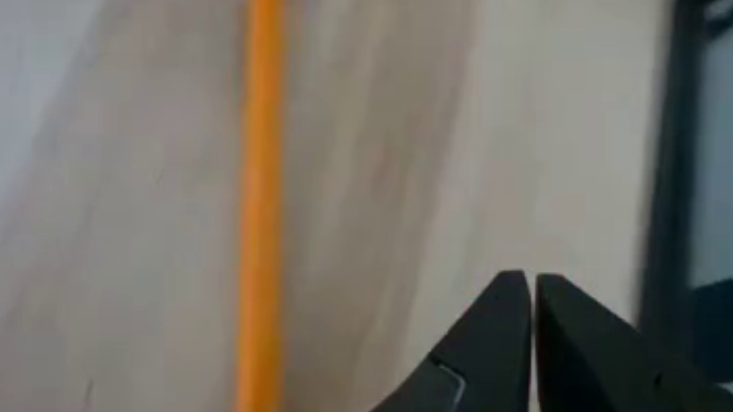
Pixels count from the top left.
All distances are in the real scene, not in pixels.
Distance, the spot at pixel x=73, y=92 to the spot at pixel x=623, y=159? A rough figure will do.

13 cm.

The spot at pixel x=448, y=136 or the spot at pixel x=267, y=340: which one is nearer the camera?

The spot at pixel x=267, y=340.

Please tell me the depth of the spot at pixel x=286, y=259 as seen from the camera. A rough figure will do.

14 cm.

Which one is deeper in the image, the spot at pixel x=602, y=267 or the spot at pixel x=73, y=92?

The spot at pixel x=602, y=267.

Given the spot at pixel x=623, y=159 and the spot at pixel x=627, y=338, return the one closer to the camera.

The spot at pixel x=627, y=338.

Please compute the straight-line distance between the spot at pixel x=602, y=267 and the spot at pixel x=286, y=259. A rough figure will do.

8 cm.

If you measured straight from the spot at pixel x=448, y=136 to the spot at pixel x=267, y=340 with a ruler, what would you get? A rough figure will do.

6 cm.

